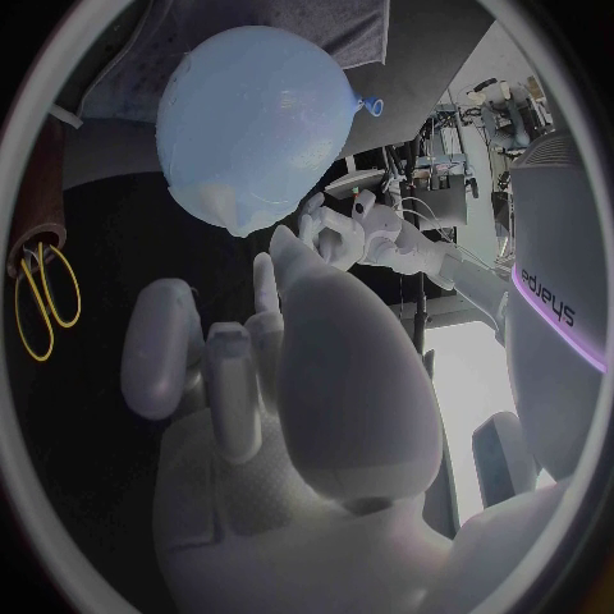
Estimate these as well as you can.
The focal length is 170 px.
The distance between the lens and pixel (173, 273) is 54.7 centimeters.
